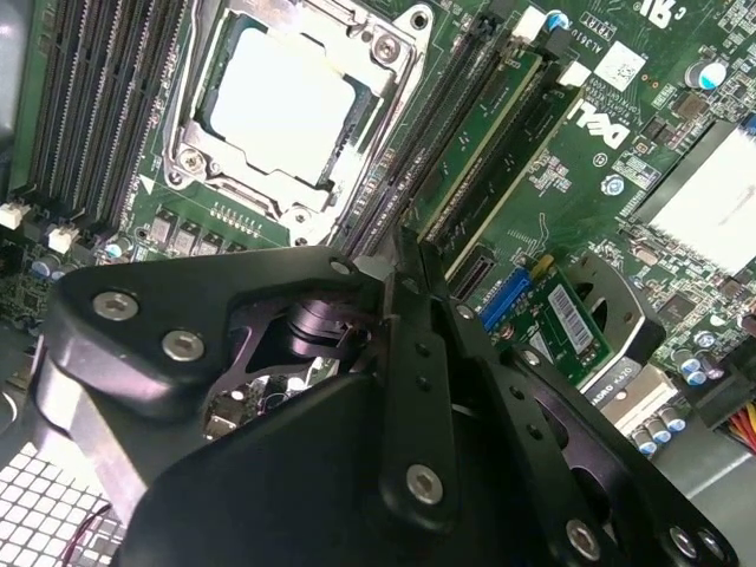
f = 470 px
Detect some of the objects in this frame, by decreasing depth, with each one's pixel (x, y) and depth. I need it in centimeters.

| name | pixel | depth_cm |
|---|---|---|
| cylindrical capacitor | [642, 438] | 23.1 |
| cylindrical capacitor | [658, 431] | 22.5 |
| cylindrical capacitor | [670, 417] | 22.3 |
| cylindrical capacitor | [696, 378] | 20.8 |
| cylindrical capacitor | [683, 358] | 20.7 |
| cylindrical capacitor | [711, 367] | 20.2 |
| cylindrical capacitor | [45, 266] | 20.2 |
| cylindrical capacitor | [747, 323] | 19.9 |
| cylindrical capacitor | [119, 247] | 19.6 |
| blue connector | [519, 281] | 19.0 |
| black RAM slot | [480, 261] | 18.7 |
| white metal grid | [43, 506] | 18.0 |
| black RAM slot | [122, 71] | 16.7 |
| black RAM slot | [155, 64] | 16.6 |
| black RAM slot | [92, 51] | 16.4 |
| black RAM slot | [59, 43] | 16.4 |
| small green circuit board | [551, 318] | 16.3 |
| green motherboard | [520, 132] | 16.0 |
| cylindrical capacitor | [706, 75] | 15.0 |

